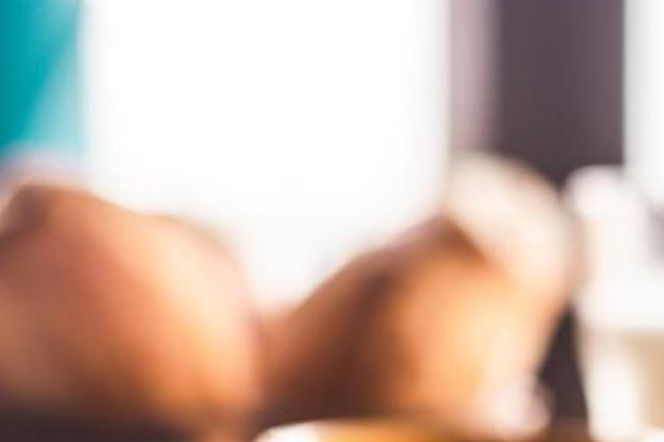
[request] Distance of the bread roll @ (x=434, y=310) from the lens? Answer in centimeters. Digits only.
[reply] 78.9
